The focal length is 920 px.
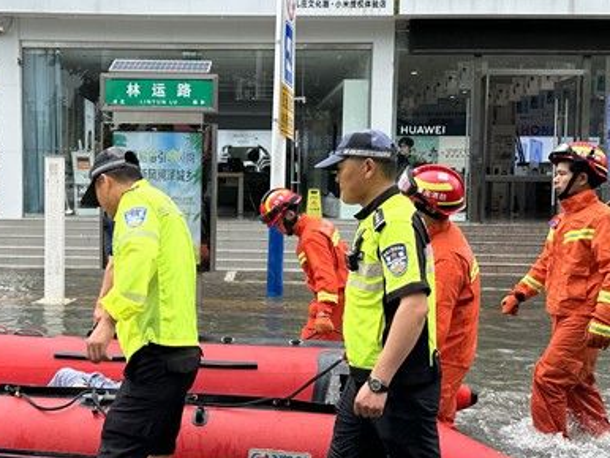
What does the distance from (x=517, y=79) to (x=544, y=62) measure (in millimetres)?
562

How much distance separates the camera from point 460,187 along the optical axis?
14.8ft

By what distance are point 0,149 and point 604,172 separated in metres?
13.3

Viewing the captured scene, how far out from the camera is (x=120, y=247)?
3.49 meters

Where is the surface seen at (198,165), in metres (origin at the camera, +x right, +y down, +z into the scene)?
(-1.31, -0.78, 11.21)

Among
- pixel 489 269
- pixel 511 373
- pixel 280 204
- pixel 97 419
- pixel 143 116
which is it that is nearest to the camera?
pixel 97 419

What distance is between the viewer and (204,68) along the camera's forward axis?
36.4 ft

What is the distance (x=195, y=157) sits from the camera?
11.2 metres

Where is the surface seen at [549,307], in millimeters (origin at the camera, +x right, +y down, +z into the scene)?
(1422, 459, 5559)

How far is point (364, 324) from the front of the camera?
3629 mm

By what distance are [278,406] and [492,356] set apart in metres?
4.11

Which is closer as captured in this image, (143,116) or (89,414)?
(89,414)

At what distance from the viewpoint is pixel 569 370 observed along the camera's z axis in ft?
17.8

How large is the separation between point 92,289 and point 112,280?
884 cm

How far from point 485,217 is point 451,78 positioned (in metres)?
2.67

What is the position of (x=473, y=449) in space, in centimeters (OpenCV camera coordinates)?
(77, 102, 435)

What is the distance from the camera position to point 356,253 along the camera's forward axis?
3.68 meters

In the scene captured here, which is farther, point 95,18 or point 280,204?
point 95,18

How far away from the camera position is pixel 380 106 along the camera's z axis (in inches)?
675

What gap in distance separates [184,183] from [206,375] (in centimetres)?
601

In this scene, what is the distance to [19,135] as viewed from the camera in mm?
16559

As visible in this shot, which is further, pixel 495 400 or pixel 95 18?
pixel 95 18

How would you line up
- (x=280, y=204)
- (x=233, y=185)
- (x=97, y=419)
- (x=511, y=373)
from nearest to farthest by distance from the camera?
1. (x=97, y=419)
2. (x=280, y=204)
3. (x=511, y=373)
4. (x=233, y=185)
